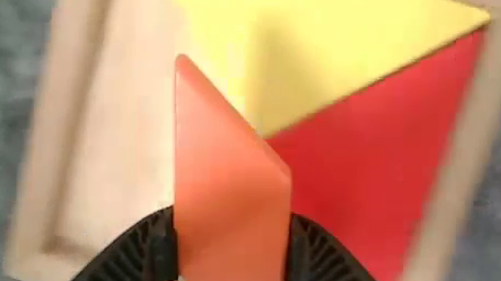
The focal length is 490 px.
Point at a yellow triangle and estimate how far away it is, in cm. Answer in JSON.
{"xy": [294, 32], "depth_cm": 13.4}
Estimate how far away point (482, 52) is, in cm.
12.9
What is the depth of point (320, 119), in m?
0.136
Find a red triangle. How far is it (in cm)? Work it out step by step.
Location: (363, 158)
Edges: (311, 117), (439, 162)
Size in the image = √((439 − 311)² + (162 − 117)²) = 136 px
True size ≈ 3.7 cm
Distance = focal length × true size ÷ size in the image = 490 × 3.7 ÷ 136 = 13.3 cm
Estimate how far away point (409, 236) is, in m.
0.137
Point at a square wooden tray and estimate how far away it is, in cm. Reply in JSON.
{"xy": [97, 169], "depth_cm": 14.7}
